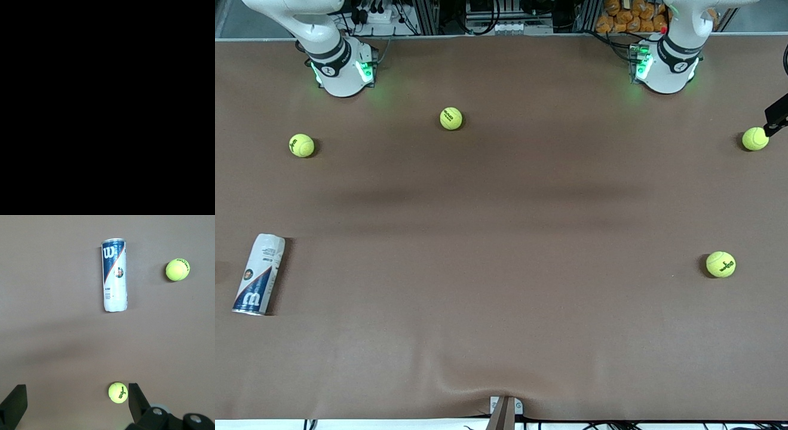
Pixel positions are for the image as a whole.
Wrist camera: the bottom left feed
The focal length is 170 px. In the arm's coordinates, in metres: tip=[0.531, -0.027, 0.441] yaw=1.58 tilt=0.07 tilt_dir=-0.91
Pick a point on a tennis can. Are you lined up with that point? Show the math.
Tennis can: pixel (114, 275)
Spot straight below the gripper: (91, 320)
Error right in the image ≈ 0.070 m
Error up in the image ≈ 0.141 m
Image right, in the arm's axes = (cos(yaw), sin(yaw)) = (cos(1.58), sin(1.58)) = (-0.009, 1.000)
Image up, in the arm's axes = (-sin(yaw), cos(yaw)) = (-1.000, -0.009)
Move = error right × image right + error up × image up = 0.070 × (-0.009, 1.000) + 0.141 × (-1.000, -0.009) = (-0.142, 0.069) m
Target = tip + move = (0.531, -0.027) + (-0.142, 0.069) = (0.389, 0.042) m
Length of the move = √((-0.142)² + 0.069²) = 0.158 m
Lined up (within 0.02 m)? 0.158 ≥ 0.02, so no
